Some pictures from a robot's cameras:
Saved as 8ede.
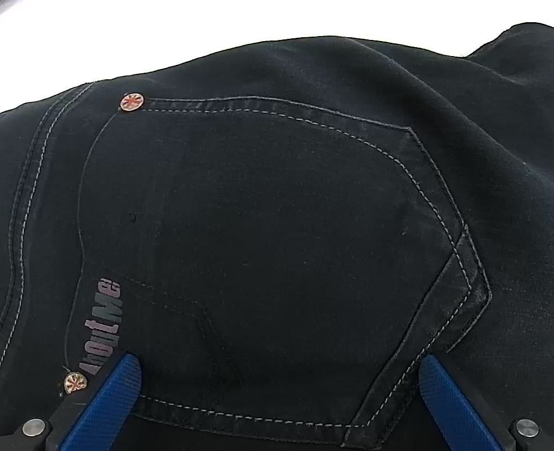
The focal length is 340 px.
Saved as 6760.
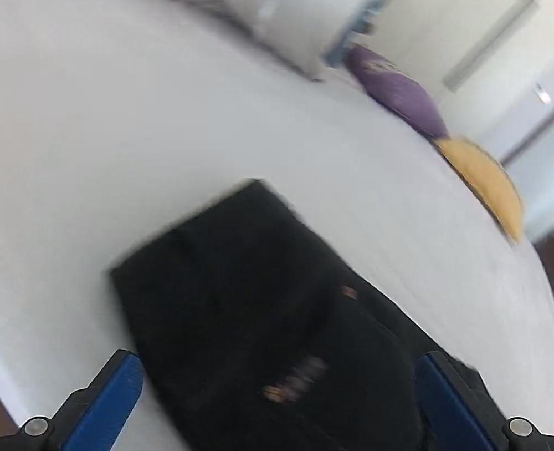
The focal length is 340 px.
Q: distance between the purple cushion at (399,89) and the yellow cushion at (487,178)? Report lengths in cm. ~42.3 centimetres
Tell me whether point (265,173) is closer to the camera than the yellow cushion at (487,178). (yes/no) yes
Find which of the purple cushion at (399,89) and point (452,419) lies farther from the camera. the purple cushion at (399,89)
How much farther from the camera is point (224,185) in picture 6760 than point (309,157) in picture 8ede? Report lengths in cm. 25.5 centimetres
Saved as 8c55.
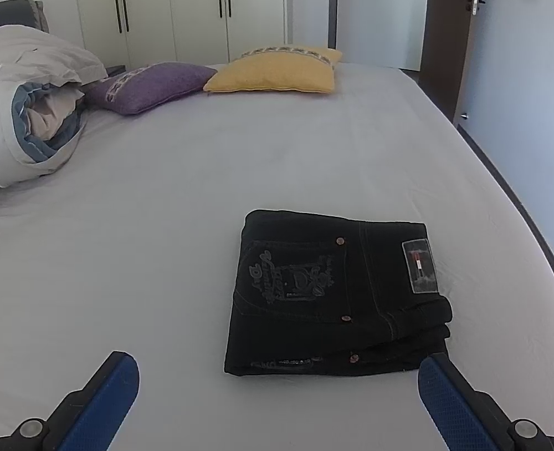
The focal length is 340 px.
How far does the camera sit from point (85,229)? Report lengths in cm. ~60.6 centimetres
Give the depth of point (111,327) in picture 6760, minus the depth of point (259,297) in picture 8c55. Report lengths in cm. -24.3 centimetres
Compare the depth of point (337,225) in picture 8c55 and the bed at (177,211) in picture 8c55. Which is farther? the bed at (177,211) in picture 8c55
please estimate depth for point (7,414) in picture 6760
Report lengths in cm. ~12.3 centimetres
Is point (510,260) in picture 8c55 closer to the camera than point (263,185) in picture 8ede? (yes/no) no
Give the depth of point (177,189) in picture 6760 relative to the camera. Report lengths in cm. ~30.4 centimetres
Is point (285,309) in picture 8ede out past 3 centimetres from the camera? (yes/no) yes
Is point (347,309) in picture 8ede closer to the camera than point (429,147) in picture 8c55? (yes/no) yes
